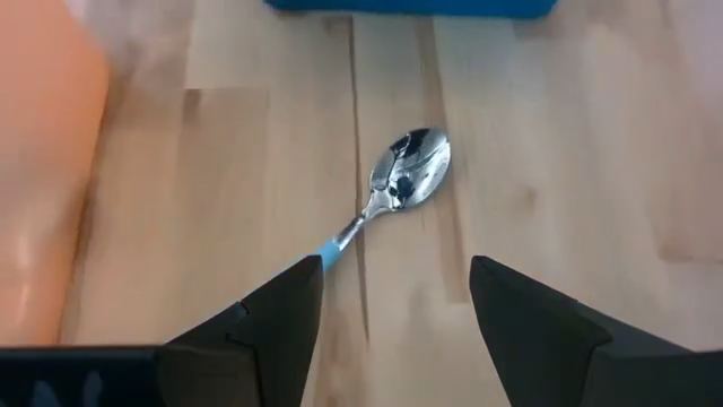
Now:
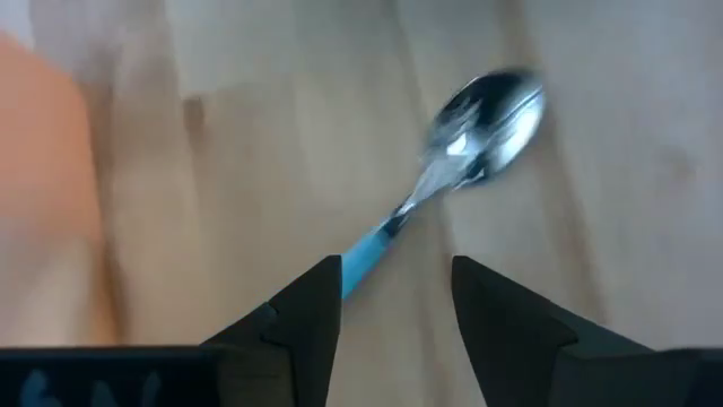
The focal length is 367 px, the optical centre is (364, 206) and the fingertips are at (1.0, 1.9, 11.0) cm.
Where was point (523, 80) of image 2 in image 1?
[435, 132]
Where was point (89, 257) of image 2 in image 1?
[73, 189]
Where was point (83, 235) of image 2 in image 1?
[74, 170]
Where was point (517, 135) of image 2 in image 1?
[431, 174]
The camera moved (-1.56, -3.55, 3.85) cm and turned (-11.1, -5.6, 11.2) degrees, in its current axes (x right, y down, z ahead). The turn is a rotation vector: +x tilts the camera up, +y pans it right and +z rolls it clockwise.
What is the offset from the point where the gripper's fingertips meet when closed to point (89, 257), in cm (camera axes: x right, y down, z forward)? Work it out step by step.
Same point in image 1: (73, 189)
Lens distortion: small
With the camera's turn undone = (73, 189) rotated by (11.1, 5.6, -11.2) degrees = (119, 171)
Parallax in y = 171 − 257 = -86 px
Pixels from centre = 171 − 206 = -35 px
Depth = (focal length × move down − pixels from centre × move ahead) / parallax = (367 × (-3.55) − (-35) × 3.85) / (-86) = (-1302.85 − (-134.75)) / (-86) = -1168.1 / (-86) = 13.6 cm
Right of the camera ≈ -10.4 cm
Down from the camera ≈ 1.9 cm
Offset = (right, down, depth) − fingertips = (-10.4, 1.9, 13.6) − (1.0, 1.9, 11.0) = (-11.4, 0.0, 2.6) cm
Between the fingers? no
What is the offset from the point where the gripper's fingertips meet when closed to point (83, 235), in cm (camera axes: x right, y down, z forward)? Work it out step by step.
Same point in image 1: (74, 170)
Lens distortion: small
With the camera's turn undone = (74, 170) rotated by (11.1, 5.6, -11.2) degrees = (114, 154)
Parallax in y = 154 − 235 = -81 px
Pixels from centre = 154 − 206 = -52 px
Depth = (focal length × move down − pixels from centre × move ahead) / parallax = (367 × (-3.55) − (-52) × 3.85) / (-81) = (-1302.85 − (-200.2)) / (-81) = -1102.65 / (-81) = 13.6 cm
Right of the camera ≈ -10.6 cm
Down from the camera ≈ 1.1 cm
Offset = (right, down, depth) − fingertips = (-10.6, 1.1, 13.6) − (1.0, 1.9, 11.0) = (-11.6, -0.8, 2.6) cm
Between the fingers? no
